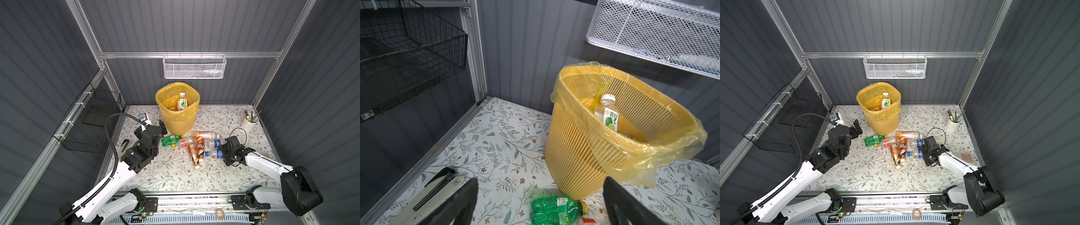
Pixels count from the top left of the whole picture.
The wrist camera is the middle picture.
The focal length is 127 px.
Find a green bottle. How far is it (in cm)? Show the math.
Position in the image: (555, 210)
Opposite edges: (531, 209), (588, 209)
Size in pixels = 588 − 531 = 57 px
Real size ≈ 15.6 cm
Distance = focal length × real size ÷ size in pixels = 127 × 15.6 ÷ 57 = 34.8 cm
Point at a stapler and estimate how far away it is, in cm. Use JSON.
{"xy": [437, 187], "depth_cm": 33.1}
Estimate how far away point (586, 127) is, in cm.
21.2
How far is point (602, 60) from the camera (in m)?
0.47
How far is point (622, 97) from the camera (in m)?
0.39
